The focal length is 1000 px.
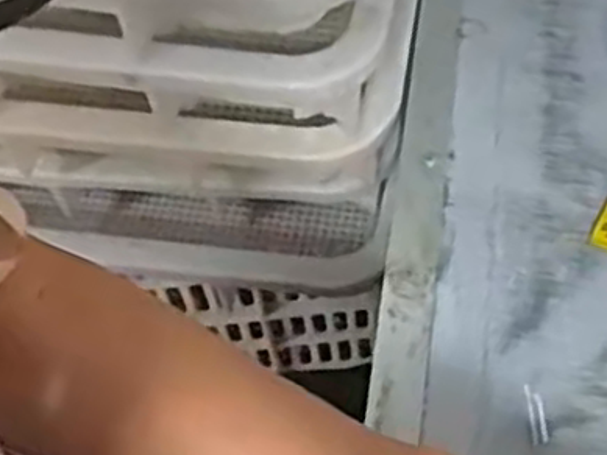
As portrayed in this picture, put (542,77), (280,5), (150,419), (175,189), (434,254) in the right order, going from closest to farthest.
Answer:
(150,419) < (280,5) < (434,254) < (542,77) < (175,189)

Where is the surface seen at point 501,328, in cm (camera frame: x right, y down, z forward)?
(9.2, 4.7, 46.3)

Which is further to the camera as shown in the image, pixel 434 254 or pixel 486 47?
pixel 486 47

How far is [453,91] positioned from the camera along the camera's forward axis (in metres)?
0.546

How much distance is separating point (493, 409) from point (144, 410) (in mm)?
169

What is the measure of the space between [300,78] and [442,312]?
13.1cm

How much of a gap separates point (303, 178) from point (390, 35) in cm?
11.2

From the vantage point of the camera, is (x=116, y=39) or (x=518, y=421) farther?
(x=116, y=39)

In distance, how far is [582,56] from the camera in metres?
0.553

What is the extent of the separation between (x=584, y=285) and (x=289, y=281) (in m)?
0.193

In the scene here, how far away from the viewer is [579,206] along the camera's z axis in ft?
1.623

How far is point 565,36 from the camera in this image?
56.3 centimetres

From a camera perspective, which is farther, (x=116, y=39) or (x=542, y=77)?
(x=542, y=77)

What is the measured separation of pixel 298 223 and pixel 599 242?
24.8 cm

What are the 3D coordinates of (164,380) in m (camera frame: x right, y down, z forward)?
(-0.047, 0.052, 0.347)

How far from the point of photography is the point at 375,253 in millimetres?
610

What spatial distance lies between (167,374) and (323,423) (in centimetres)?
5.6

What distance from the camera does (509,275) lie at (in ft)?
1.563

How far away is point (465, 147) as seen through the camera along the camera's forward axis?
1.712ft

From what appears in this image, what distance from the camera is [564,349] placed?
453 millimetres

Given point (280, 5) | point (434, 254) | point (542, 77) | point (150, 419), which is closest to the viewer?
point (150, 419)

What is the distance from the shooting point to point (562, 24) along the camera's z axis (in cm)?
56.9

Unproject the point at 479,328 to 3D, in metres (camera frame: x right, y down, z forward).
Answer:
(0.082, 0.047, 0.465)
